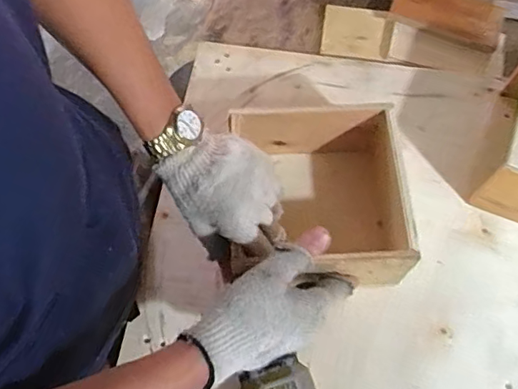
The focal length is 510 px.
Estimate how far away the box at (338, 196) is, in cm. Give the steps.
Edge pixels: (228, 130), (392, 130)
Actual size ≈ 16.5 cm
Size in the image = 392 − 228 = 164 px
Distance = focal length × actual size / size in the image = 510 × 16.5 / 164 = 51.3 cm
